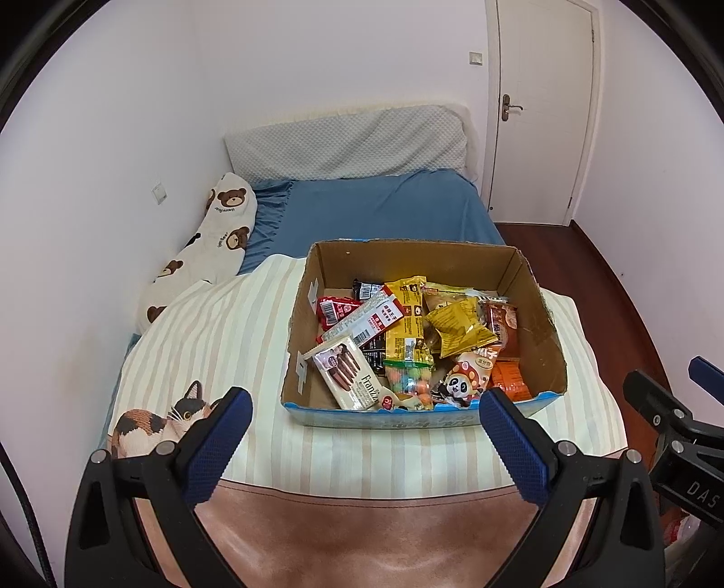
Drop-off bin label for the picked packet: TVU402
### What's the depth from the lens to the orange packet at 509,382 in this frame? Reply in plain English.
The orange packet at 509,382 sits 326 mm from the camera.

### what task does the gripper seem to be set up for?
picking or sorting packaged snacks

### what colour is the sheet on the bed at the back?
The bed sheet is blue.

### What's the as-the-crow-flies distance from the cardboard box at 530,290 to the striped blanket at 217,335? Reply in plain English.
Straight-line distance, the cardboard box at 530,290 to the striped blanket at 217,335: 505 mm.

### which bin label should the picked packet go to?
It should go to the bin labelled TVU402.

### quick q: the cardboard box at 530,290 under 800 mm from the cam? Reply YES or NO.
YES

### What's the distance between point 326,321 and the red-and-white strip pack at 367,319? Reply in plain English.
A string stretched from point 326,321 to the red-and-white strip pack at 367,319 would measure 69 mm.

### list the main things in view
box of snacks, bed, striped cloth, bear-print pillow, door, gripper jaws

